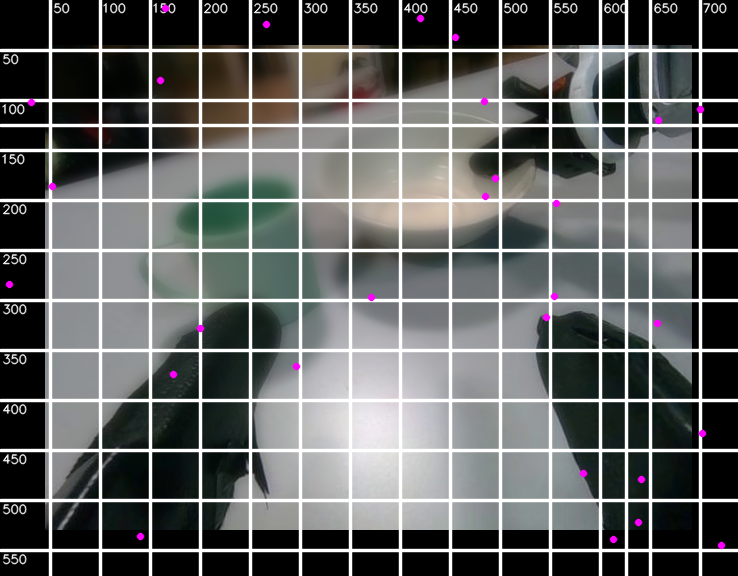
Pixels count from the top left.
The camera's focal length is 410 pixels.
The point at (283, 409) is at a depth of 24.4 cm.
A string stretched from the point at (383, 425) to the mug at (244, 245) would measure 12.9 cm.
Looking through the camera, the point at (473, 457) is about 21.1 cm away.
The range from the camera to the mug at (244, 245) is 24.1 cm.
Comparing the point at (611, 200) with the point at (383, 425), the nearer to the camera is the point at (383, 425).
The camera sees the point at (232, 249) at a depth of 24.1 cm.
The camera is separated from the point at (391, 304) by 30.1 cm.
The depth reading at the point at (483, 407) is 23.1 cm.
